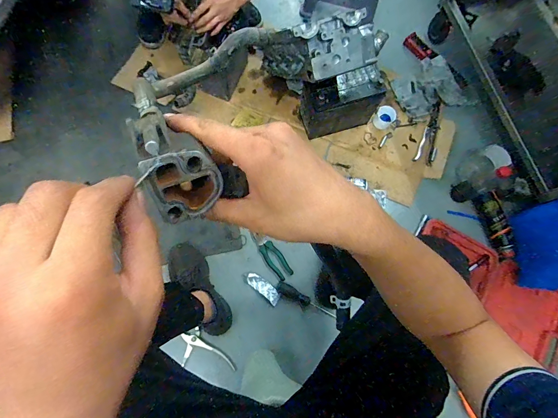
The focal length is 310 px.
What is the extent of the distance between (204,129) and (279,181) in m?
0.072

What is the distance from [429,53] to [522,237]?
0.724m

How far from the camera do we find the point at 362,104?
1.024 metres

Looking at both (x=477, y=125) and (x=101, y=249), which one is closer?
(x=101, y=249)

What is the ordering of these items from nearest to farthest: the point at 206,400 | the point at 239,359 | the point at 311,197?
the point at 311,197, the point at 206,400, the point at 239,359

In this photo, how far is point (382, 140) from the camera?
1.096m

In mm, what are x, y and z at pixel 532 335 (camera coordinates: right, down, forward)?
(833, 418, 1007)

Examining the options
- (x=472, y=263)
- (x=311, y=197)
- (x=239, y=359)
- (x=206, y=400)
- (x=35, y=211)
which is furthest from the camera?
(x=472, y=263)

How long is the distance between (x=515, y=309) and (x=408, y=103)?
0.790 metres

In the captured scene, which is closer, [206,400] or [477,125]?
[206,400]

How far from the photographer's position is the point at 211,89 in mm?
1121

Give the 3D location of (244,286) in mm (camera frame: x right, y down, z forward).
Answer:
(-108, 240, 946)

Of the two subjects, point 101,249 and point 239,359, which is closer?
point 101,249

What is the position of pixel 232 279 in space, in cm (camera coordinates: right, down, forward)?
(-14.2, 21.9, 94.4)

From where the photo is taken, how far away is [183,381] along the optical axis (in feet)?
1.678

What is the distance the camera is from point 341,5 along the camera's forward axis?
1139 millimetres

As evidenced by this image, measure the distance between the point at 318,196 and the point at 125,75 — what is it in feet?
3.915

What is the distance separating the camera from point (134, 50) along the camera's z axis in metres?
1.122

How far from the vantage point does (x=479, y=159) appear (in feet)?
3.518

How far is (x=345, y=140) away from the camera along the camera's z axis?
109.5 cm

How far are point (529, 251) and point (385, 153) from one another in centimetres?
57.2

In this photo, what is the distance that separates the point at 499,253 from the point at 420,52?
30.66 inches

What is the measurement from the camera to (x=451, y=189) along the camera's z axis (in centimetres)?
107.3
